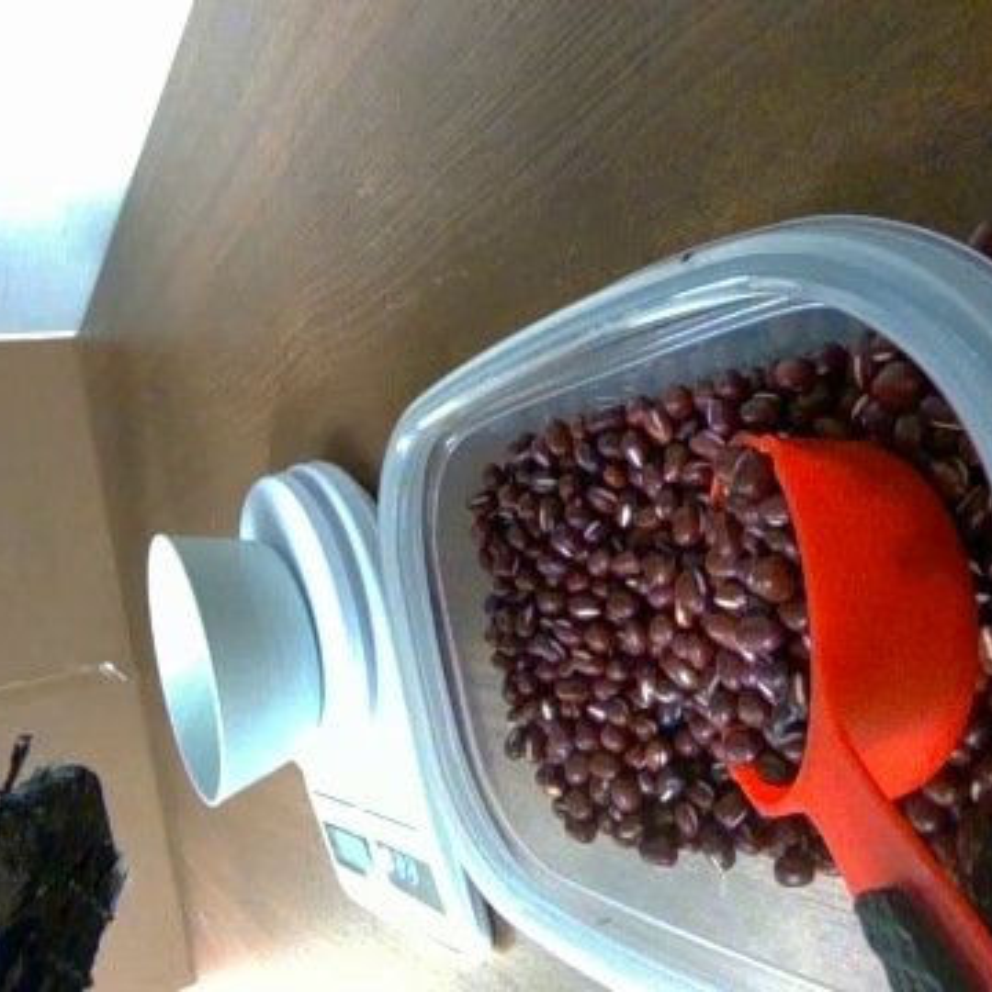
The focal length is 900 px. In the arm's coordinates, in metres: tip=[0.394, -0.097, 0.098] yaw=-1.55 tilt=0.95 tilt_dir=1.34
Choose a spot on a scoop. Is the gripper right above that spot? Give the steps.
Scoop: at (880, 549)
Going straight down, the gripper lands at: (798, 717)
Offset right in the image ≈ 0.000 m
Offset up in the image ≈ 0.021 m
Image right, in the arm's axes = (cos(yaw), sin(yaw)) = (cos(-1.55), sin(-1.55)) = (0.021, -1.000)
Image up, in the arm's axes = (-sin(yaw), cos(yaw)) = (1.000, 0.021)
Move = offset right · image right + offset up · image up = 0.000 · (0.021, -1.000) + 0.021 · (1.000, 0.021) = (0.021, 0.000) m
Target = tip + move = (0.394, -0.097) + (0.021, 0.000) = (0.415, -0.097) m
Distance to move = √(0.021² + 0.000²) = 0.021 m
Lined up (within 0.02 m)? 0.021 ≥ 0.02, so no
